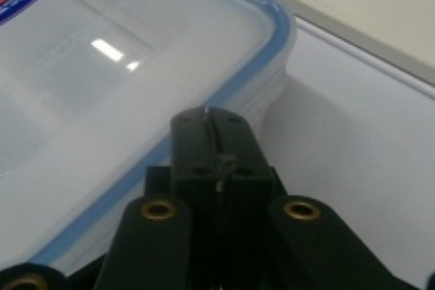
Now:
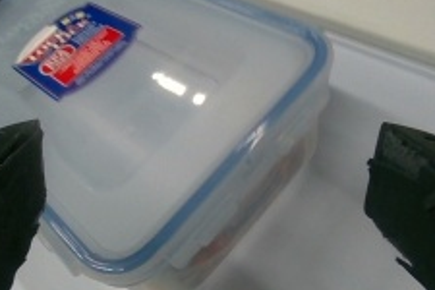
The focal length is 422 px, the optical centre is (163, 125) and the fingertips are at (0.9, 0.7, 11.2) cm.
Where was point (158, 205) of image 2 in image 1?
[61, 199]
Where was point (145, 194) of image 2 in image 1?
[46, 184]
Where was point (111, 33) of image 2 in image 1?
out of view
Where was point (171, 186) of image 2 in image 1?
[82, 175]
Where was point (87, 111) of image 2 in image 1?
out of view
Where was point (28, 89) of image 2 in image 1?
out of view
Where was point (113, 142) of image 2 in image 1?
[7, 112]
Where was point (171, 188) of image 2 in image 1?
[82, 178]
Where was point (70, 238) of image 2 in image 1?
out of view
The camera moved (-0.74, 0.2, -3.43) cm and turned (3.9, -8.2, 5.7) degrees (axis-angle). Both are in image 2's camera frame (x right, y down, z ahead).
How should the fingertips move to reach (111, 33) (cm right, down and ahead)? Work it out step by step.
In image 1: out of view, so can't triangulate
Estimated depth ≈ 19.2 cm
Right of the camera = (x - centre x) * depth / focal length = (111 - 163) * 19.2 / 422 = -2.4 cm
Down from the camera = (y - centre y) * depth / focal length = (33 - 125) * 19.2 / 422 = -4.2 cm
Offset = (right, down, depth) - fingertips = (-2.4, -4.2, 19.2) - (0.9, 0.7, 11.2) = (-3.3, -4.9, 8.0) cm
Between the fingers? no
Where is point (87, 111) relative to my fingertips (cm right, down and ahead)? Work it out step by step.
In image 1: out of view, so can't triangulate
Estimated depth ≈ 16.8 cm
Right of the camera = (x - centre x) * depth / focal length = (87 - 163) * 16.8 / 422 = -3.0 cm
Down from the camera = (y - centre y) * depth / focal length = (111 - 125) * 16.8 / 422 = -0.6 cm
Offset = (right, down, depth) - fingertips = (-3.0, -0.6, 16.8) - (0.9, 0.7, 11.2) = (-3.9, -1.3, 5.6) cm
Between the fingers? no
